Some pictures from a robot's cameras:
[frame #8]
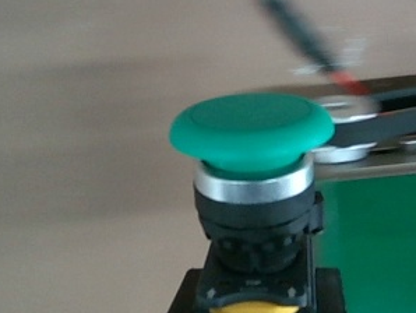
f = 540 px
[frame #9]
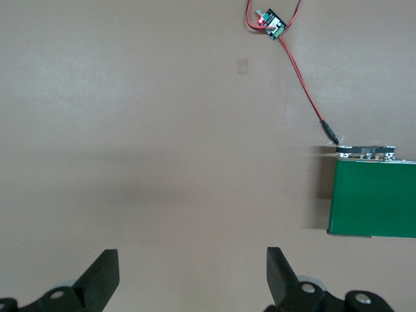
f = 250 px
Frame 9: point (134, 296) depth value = 62.7 centimeters
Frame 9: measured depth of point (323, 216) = 56.2 centimeters
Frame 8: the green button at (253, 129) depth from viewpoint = 11.5 centimeters
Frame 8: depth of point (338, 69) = 26.5 centimeters
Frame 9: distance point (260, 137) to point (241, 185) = 11.2 centimeters
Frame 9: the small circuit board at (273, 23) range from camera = 48.6 centimeters
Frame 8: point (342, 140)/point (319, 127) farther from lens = Point (342, 140)
